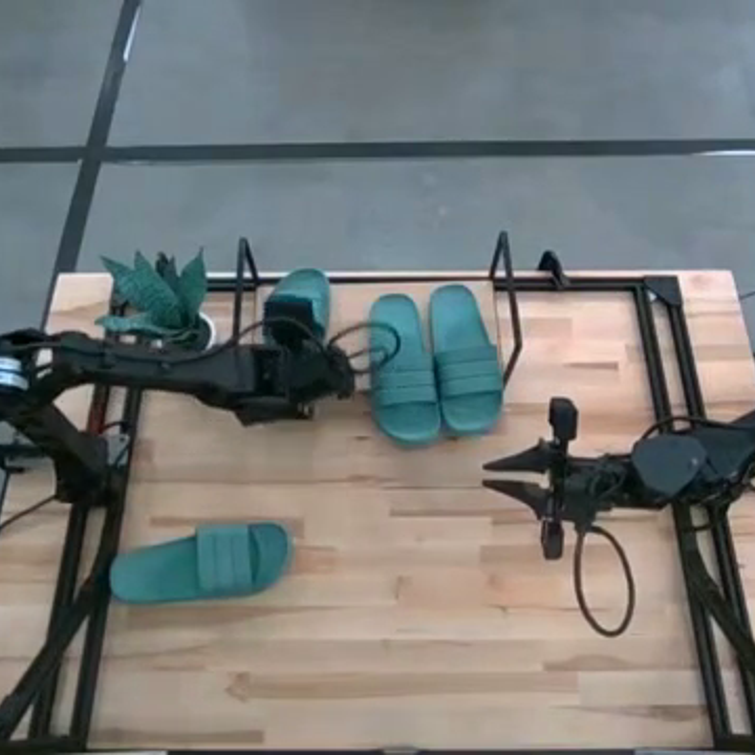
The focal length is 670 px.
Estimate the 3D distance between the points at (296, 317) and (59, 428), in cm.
32.4
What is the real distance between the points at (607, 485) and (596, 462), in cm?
2.9
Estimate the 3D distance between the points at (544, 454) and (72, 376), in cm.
50.9
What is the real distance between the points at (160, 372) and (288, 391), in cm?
15.1
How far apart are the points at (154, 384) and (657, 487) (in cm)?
54.4
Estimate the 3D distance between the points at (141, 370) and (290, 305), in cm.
23.8
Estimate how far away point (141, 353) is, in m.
0.722
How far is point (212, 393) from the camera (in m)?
0.760
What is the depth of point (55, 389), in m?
0.687
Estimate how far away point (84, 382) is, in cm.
69.2
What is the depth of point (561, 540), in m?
0.765
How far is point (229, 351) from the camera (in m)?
0.779
